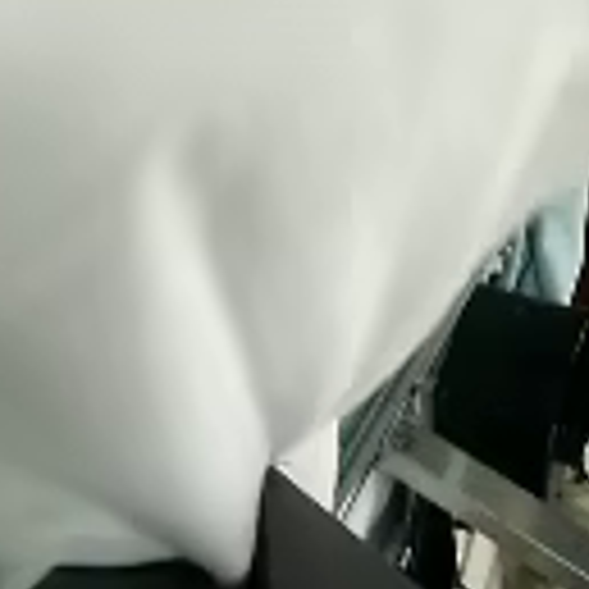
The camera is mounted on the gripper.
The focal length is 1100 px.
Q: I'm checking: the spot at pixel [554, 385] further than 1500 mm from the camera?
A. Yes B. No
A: B.
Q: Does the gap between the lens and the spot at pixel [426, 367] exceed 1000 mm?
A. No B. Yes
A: A.
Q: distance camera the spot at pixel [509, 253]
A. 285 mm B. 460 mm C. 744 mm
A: C.
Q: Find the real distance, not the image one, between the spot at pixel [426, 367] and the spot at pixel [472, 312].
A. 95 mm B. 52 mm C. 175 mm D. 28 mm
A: B.
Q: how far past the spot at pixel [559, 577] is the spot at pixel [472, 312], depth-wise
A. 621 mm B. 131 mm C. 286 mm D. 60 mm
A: B.
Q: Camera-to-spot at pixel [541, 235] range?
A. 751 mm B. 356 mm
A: A.
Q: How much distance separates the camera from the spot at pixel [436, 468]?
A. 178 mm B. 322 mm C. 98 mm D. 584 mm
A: D.
